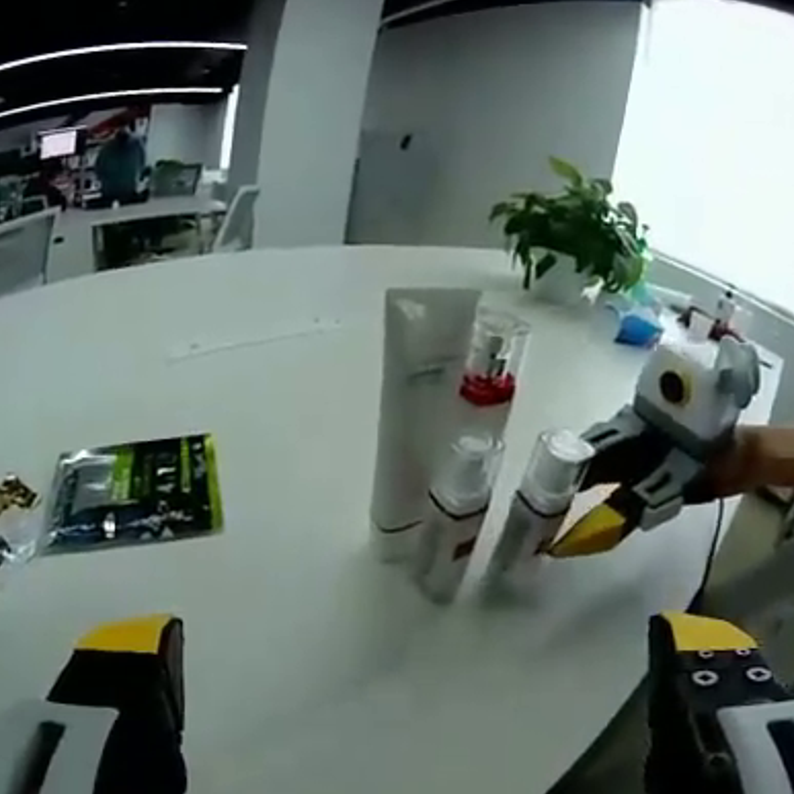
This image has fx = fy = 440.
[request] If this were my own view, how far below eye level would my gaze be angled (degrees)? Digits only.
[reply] 30
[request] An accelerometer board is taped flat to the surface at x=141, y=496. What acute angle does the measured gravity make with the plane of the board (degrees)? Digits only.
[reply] 89
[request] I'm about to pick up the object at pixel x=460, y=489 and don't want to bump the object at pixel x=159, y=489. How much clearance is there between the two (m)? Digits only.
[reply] 0.143
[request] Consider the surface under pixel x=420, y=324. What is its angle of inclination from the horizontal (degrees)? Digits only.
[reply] 84
